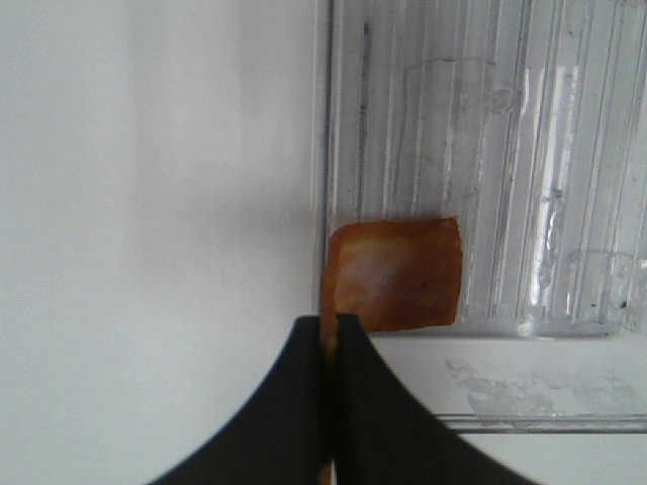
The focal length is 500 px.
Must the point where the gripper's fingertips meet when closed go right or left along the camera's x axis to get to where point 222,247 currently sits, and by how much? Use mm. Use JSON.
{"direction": "left", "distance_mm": 37}

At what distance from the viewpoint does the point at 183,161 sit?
0.595 feet

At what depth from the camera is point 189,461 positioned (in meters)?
0.065

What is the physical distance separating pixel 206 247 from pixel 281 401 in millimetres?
116

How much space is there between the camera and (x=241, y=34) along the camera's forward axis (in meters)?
0.173

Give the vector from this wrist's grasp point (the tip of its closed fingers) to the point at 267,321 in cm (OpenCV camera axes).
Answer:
(-2.1, 0.8, 7.5)

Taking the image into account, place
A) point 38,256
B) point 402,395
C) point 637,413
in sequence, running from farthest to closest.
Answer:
point 38,256 → point 637,413 → point 402,395

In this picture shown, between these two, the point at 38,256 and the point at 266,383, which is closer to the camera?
the point at 266,383

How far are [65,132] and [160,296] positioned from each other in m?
0.068

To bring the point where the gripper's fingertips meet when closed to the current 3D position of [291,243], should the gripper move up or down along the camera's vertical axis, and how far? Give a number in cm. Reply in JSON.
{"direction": "up", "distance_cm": 2.3}

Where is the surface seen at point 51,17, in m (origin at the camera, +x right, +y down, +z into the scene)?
(-0.091, -0.068, 0.169)

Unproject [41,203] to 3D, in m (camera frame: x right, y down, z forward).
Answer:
(-0.101, -0.006, 0.182)

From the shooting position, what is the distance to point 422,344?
0.201m

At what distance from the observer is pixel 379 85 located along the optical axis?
17.9 cm

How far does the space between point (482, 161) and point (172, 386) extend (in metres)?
0.149

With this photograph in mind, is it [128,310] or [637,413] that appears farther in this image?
[128,310]

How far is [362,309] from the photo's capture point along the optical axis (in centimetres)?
18.9

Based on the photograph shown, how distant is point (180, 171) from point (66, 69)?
0.051 meters

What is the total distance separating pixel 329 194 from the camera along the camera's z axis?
18.6cm

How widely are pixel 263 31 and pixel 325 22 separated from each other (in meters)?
0.022

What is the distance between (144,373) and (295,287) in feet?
0.226

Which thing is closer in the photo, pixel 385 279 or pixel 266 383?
pixel 266 383

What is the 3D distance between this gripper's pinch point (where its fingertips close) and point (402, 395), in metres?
0.041

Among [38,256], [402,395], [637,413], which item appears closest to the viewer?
[402,395]

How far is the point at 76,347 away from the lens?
0.194m

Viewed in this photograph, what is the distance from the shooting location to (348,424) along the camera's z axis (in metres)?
0.077

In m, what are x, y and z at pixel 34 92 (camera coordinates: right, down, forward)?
(-0.099, -0.044, 0.174)
